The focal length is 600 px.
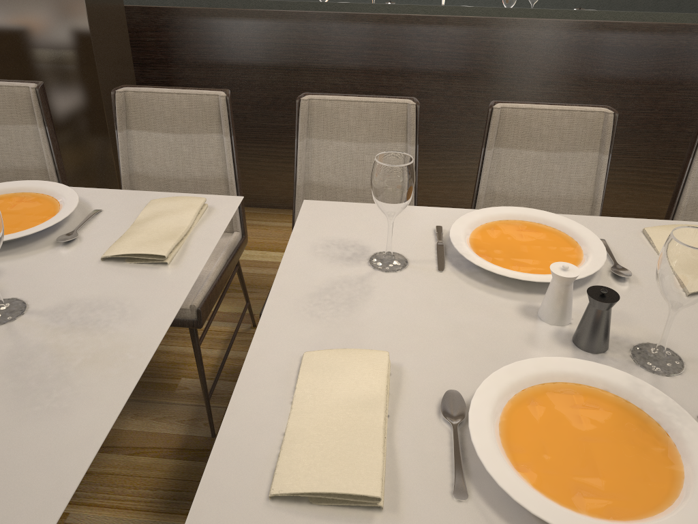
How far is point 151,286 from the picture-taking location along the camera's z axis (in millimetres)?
1158

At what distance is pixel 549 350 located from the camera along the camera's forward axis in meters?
1.01

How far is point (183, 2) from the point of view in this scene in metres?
2.83

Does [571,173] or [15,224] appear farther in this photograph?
[571,173]

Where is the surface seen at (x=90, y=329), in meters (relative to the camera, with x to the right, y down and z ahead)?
(-0.45, 0.16, 1.04)

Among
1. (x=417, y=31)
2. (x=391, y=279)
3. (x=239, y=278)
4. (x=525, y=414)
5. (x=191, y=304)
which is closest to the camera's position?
(x=525, y=414)

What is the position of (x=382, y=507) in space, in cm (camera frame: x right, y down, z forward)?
(4, 33, 74)

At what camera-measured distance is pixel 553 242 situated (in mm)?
1296

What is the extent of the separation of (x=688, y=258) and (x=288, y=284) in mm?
681

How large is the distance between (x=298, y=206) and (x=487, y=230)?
74 centimetres

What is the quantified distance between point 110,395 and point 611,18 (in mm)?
2640

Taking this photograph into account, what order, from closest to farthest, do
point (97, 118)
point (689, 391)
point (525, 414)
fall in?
1. point (525, 414)
2. point (689, 391)
3. point (97, 118)

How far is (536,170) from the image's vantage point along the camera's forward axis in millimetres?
1792

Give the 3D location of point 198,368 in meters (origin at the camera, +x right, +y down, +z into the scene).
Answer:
(-0.42, 0.37, 1.69)

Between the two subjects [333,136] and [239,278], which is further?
[239,278]

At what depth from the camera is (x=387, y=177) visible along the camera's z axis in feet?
3.67

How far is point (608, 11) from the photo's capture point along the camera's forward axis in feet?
8.86

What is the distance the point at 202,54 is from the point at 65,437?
7.49 ft

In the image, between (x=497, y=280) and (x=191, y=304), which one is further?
(x=191, y=304)

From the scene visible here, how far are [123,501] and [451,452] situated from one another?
116cm

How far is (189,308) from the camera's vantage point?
158 cm

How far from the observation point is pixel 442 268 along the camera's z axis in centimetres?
123

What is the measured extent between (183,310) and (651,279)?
1.11 m
